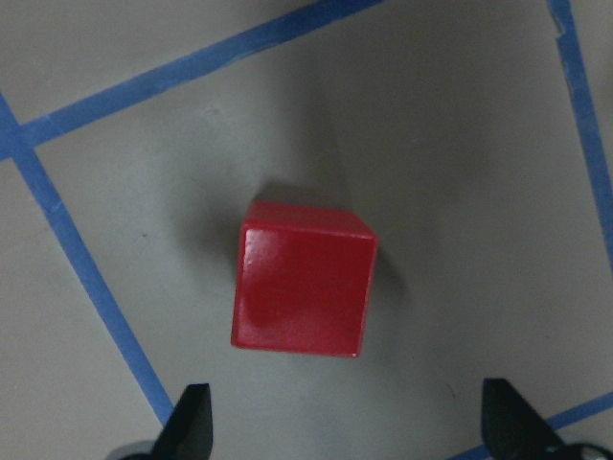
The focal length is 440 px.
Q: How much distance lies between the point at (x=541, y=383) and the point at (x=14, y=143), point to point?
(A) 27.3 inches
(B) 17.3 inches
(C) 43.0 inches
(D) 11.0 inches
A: (D)
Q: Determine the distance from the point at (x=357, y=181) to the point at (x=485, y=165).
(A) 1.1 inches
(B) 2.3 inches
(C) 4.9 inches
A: (B)
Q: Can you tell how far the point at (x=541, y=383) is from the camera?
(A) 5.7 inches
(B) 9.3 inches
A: (B)
